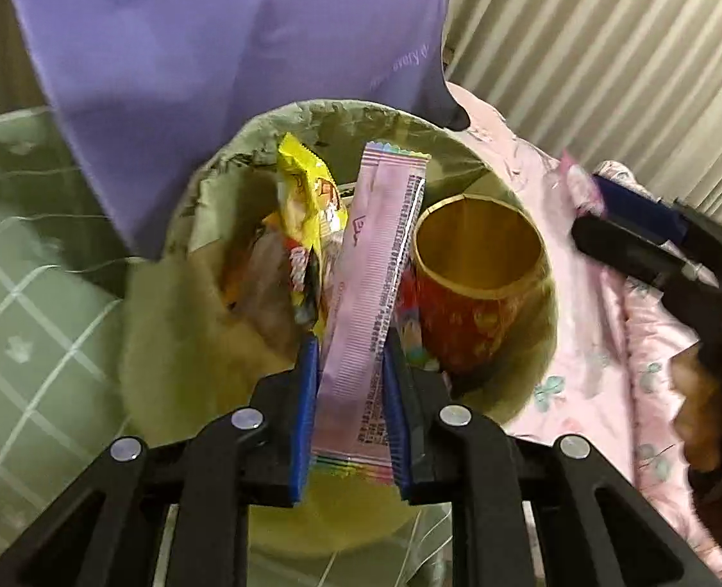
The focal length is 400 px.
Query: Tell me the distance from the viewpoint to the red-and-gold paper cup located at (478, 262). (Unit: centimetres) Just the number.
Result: 22.0
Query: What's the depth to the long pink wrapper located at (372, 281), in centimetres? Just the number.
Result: 12.3
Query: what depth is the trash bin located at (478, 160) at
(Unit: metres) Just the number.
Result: 0.259
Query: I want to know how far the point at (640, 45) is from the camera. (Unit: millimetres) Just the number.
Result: 1246
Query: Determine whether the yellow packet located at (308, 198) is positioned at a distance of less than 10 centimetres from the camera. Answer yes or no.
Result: No.
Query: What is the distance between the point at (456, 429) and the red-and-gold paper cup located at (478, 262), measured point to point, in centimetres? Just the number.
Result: 15.9
